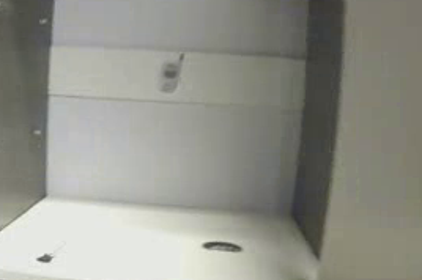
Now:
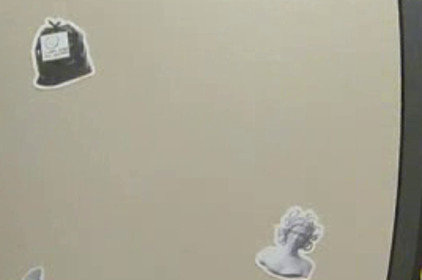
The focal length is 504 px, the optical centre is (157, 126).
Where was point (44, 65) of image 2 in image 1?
moved
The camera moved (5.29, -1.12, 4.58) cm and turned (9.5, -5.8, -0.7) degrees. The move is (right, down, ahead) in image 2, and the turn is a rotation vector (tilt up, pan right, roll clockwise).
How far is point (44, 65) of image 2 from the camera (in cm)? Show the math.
Match in image 1: it moved, so can't triangulate
Estimated depth ≈ 33.1 cm
